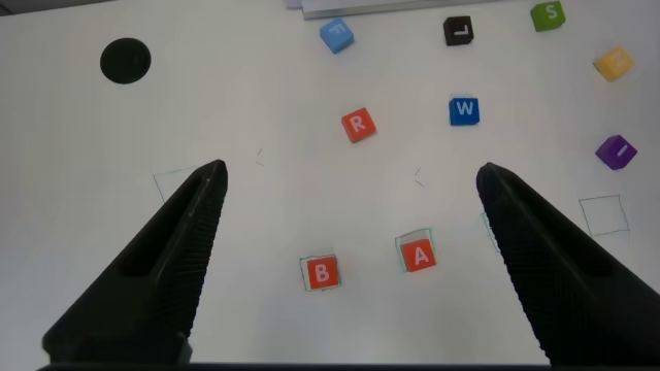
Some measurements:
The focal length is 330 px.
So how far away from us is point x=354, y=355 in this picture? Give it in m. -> 0.36 metres.
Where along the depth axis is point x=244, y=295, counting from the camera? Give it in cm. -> 36 centimetres.
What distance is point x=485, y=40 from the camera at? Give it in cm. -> 42 centimetres.
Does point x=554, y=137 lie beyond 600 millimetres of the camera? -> No.
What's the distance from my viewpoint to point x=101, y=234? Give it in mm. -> 364 millimetres.
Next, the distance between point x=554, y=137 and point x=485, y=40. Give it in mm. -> 148 millimetres.
